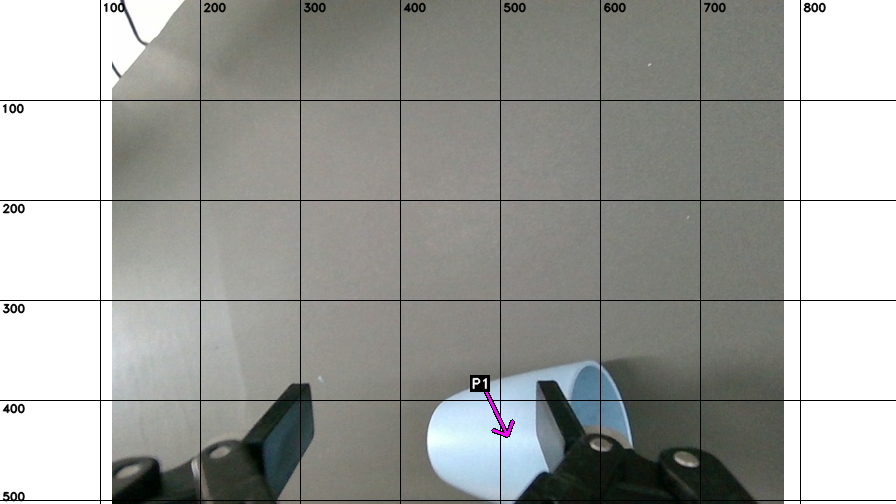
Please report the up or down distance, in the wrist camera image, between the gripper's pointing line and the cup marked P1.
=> down 1.8 centimetres
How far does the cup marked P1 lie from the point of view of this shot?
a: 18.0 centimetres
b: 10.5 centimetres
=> a
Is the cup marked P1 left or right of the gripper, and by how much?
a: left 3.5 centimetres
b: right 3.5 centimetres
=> b
